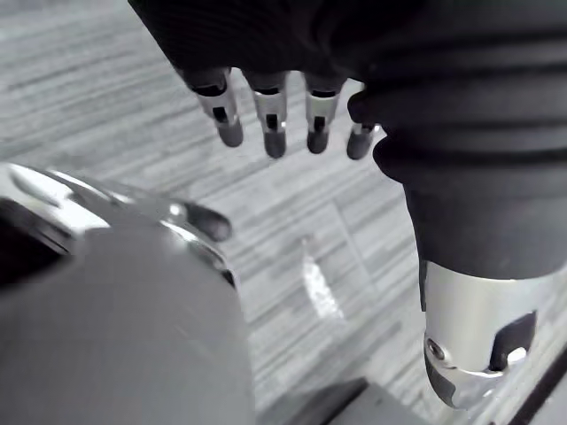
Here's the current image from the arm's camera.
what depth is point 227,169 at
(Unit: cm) 60.6 cm
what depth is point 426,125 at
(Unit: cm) 5.8 cm
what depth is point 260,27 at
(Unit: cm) 7.3 cm
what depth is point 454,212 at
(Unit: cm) 6.6 cm
